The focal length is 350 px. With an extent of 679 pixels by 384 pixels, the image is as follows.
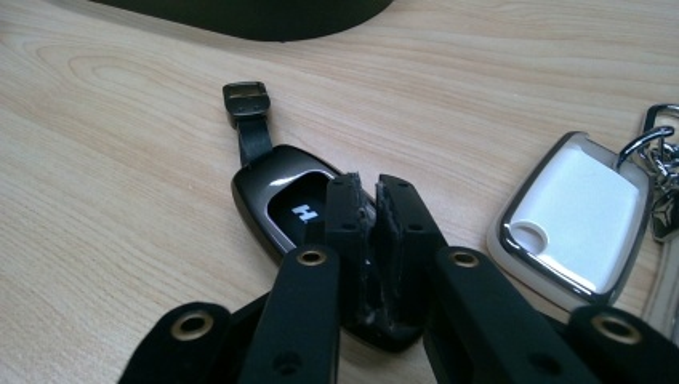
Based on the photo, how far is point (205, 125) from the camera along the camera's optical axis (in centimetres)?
17.4

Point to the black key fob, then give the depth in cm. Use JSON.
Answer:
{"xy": [297, 210], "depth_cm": 12.8}

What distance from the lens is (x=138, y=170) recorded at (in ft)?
0.523

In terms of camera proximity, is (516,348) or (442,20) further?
(442,20)

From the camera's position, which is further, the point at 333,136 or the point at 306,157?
the point at 333,136

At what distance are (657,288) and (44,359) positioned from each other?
206 millimetres

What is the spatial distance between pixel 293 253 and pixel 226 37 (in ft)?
0.620

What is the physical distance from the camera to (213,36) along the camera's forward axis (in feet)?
0.709

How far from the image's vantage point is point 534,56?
187mm

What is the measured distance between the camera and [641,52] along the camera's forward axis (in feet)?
0.605

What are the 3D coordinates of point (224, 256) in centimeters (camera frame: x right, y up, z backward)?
(-4.3, -2.5, -13.3)

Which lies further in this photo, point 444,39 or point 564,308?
point 444,39

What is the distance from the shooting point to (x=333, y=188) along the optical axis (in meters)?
0.096

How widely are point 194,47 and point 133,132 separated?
2.78 inches

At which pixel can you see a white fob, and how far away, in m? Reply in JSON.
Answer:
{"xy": [577, 232], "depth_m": 0.117}

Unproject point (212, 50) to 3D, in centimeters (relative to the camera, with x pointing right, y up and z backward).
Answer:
(-7.6, 8.5, -20.8)

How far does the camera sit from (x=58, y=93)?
7.64 inches

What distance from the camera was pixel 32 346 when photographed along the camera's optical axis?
0.118 meters

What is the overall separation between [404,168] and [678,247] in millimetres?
99
